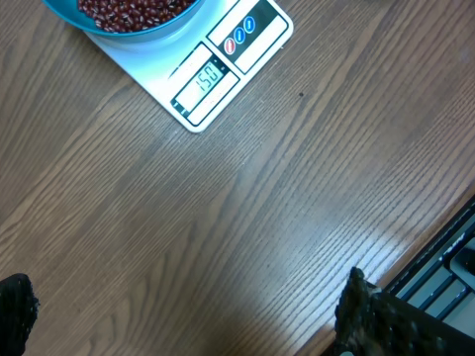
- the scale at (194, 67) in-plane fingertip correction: Right by 0.2 centimeters, up by 3.0 centimeters.
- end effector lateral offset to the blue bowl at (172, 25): Left by 1.6 centimeters.
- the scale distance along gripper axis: 27.4 centimeters.
